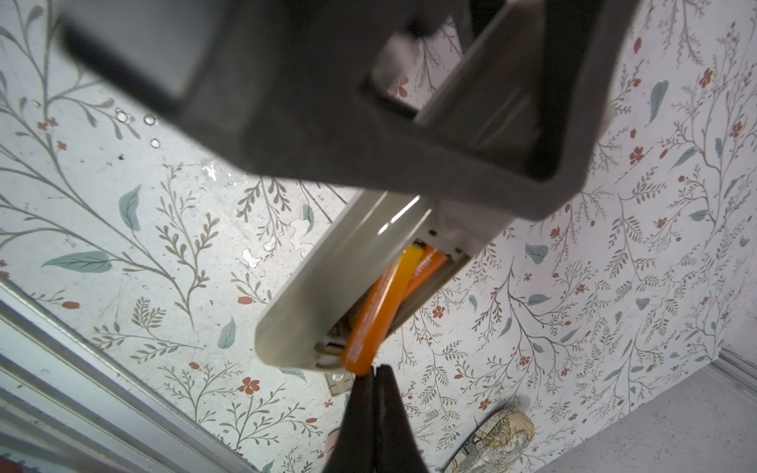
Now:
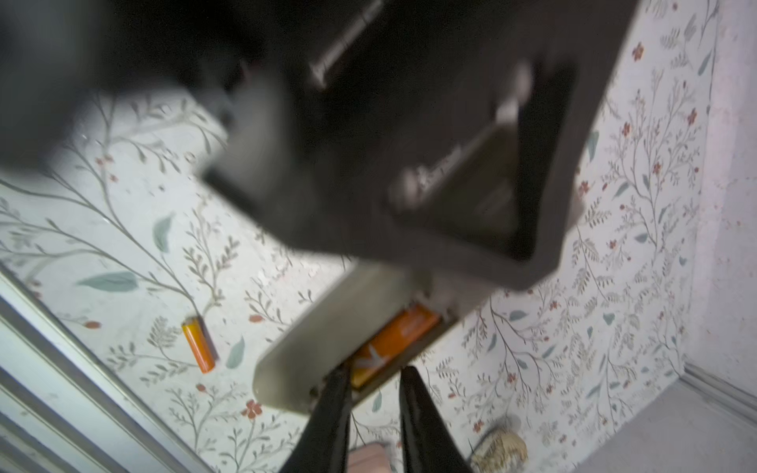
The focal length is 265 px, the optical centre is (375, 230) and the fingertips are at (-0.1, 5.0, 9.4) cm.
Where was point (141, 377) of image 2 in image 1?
[131, 355]
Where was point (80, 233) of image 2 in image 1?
[37, 209]
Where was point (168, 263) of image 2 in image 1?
[142, 243]
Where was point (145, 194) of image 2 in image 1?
[102, 164]
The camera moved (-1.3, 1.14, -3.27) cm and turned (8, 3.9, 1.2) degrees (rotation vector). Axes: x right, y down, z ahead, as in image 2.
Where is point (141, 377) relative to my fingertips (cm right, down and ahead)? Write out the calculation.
Same point in image 1: (131, 355)
Lens distortion: small
Corrected for the turn = (131, 355) rotated by (-8, -3.9, -1.2) degrees = (75, 422)
Parallax in x = 75 − 141 = -66 px
Pixels from centre = 75 − 375 = -300 px
Depth = (focal length × move right − pixels from centre × move ahead) ÷ parallax = (265 × (-1.3) − (-300) × (-3.27)) ÷ (-66) = (-344.5 − 981) ÷ (-66) = -1325.5 ÷ (-66) = 20.1 cm
Right of the camera ≈ -17.8 cm
Down from the camera ≈ 10.5 cm
Offset = (right, down, depth) − fingertips = (-17.8, 10.5, 20.1) − (-0.1, 5.0, 9.4) = (-17.7, 5.5, 10.7) cm
Is that point where the fingertips would close? no
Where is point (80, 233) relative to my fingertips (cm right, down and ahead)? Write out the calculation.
Same point in image 1: (37, 209)
Lens distortion: small
Corrected for the turn = (37, 209) rotated by (-8, -3.9, -1.2) degrees = (-15, 254)
Parallax in x = -15 − 80 = -95 px
Pixels from centre = -15 − 375 = -390 px
Depth = (focal length × move right − pixels from centre × move ahead) ÷ parallax = (265 × (-1.3) − (-390) × (-3.27)) ÷ (-95) = (-344.5 − 1275.3) ÷ (-95) = -1619.8 ÷ (-95) = 17.1 cm
Right of the camera ≈ -19.2 cm
Down from the camera ≈ 0.2 cm
Offset = (right, down, depth) − fingertips = (-19.2, 0.2, 17.1) − (-0.1, 5.0, 9.4) = (-19.1, -4.8, 7.7) cm
Is that point where the fingertips would close? no
